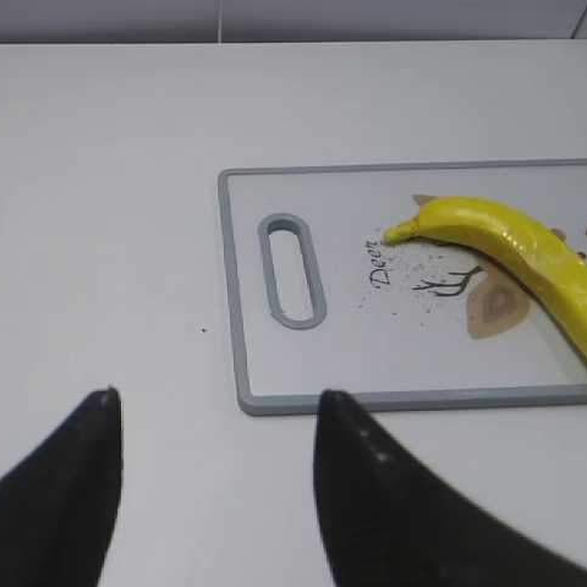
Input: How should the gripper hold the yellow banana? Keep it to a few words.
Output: Gently, around its middle.
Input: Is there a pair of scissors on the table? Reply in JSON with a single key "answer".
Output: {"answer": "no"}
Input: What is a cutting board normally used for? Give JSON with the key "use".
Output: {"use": "chopping and slicing food on"}
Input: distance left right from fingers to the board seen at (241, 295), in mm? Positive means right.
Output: 20
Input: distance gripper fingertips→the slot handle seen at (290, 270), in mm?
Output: 336
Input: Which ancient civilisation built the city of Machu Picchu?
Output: Machu Picchu was built by the Inca.
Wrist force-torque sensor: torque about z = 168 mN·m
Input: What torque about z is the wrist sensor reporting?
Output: The wrist sensor reports a torque of 168 mN·m about z.
